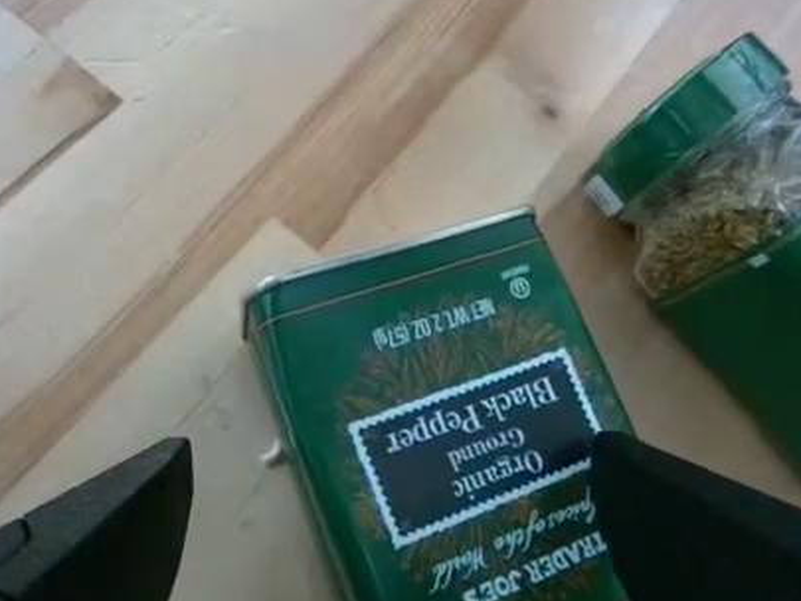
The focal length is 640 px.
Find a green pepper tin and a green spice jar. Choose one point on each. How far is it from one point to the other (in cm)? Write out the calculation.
Green pepper tin: pixel (432, 370), depth ≈ 11.0 cm
Green spice jar: pixel (796, 222), depth ≈ 11.9 cm
Gap in the image plane ≈ 7.5 cm
Depth gap = 11.9 - 11.0 = 0.9 cm
Total distance = √(gap in the image plane² + depth gap²) = √(7.5² + 0.9²) = 7.6 cm
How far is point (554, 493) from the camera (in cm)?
10.8
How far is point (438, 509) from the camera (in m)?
0.10
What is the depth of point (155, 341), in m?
0.13
